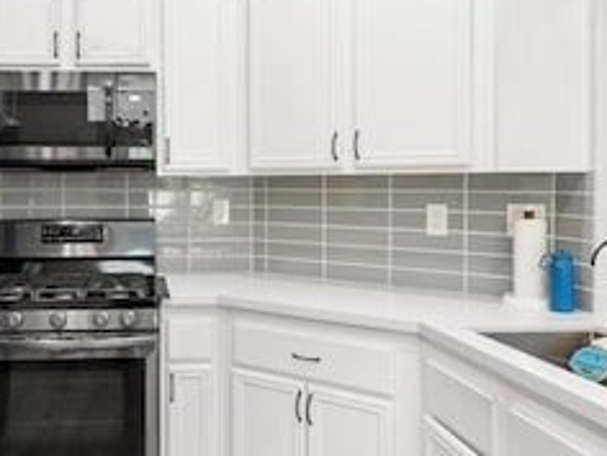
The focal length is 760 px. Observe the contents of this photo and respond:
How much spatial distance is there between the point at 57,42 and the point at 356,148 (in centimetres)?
130

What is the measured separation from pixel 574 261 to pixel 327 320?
85 cm

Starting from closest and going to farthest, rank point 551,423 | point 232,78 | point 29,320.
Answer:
point 551,423
point 29,320
point 232,78

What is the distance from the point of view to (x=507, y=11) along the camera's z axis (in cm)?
266

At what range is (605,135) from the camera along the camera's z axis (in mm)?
2670

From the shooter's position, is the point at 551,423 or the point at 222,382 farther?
the point at 222,382

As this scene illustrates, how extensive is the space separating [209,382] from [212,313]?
0.89 feet

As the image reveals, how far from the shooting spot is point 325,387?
107 inches

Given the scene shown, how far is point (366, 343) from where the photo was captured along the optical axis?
8.61 ft

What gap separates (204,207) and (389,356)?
1.32 metres

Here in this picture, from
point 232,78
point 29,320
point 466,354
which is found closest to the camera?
point 466,354

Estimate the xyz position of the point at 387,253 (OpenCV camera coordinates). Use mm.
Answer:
(322, 106, 3283)

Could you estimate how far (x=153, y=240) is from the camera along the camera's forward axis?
135 inches

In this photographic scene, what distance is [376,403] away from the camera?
260 cm

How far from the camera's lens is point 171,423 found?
9.67 feet

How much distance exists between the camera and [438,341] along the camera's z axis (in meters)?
2.38

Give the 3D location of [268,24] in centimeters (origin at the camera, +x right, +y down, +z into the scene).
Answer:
(-16, -83, 315)

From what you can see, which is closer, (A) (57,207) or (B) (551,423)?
(B) (551,423)

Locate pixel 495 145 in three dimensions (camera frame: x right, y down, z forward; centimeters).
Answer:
(61, -27, 270)

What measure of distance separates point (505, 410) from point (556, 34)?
52.2 inches

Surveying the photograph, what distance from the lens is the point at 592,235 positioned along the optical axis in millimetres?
2673

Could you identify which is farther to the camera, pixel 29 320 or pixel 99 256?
pixel 99 256

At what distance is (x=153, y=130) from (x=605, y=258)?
1723 millimetres
